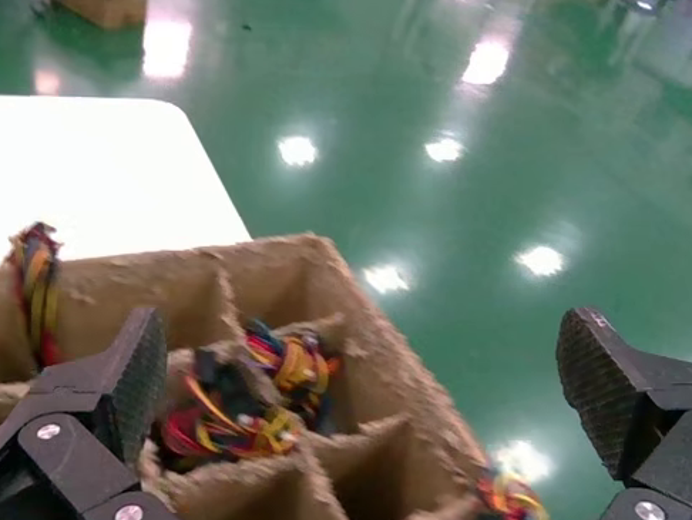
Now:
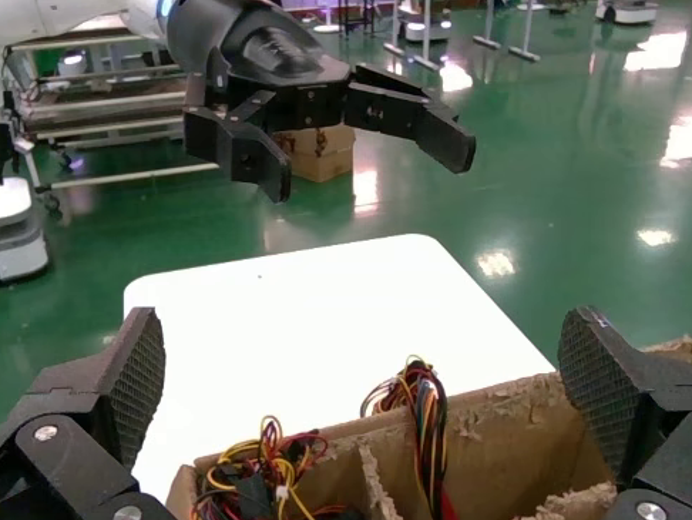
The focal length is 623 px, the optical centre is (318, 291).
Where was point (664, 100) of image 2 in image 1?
[468, 23]
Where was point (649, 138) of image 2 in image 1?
[450, 58]
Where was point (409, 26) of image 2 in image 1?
out of view
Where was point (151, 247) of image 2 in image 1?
out of view
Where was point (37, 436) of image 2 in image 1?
on the gripper
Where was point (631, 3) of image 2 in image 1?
out of view
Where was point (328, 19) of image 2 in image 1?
out of view
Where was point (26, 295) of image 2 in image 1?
out of view
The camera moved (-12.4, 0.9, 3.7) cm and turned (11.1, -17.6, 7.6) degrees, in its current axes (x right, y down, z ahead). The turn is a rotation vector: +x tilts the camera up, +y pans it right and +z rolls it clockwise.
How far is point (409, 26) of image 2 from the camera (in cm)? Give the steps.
Same point in image 1: out of view, so can't triangulate
Estimated depth: about 479.3 cm
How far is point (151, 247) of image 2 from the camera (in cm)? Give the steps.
Same point in image 1: out of view, so can't triangulate
Estimated depth: about 233.5 cm
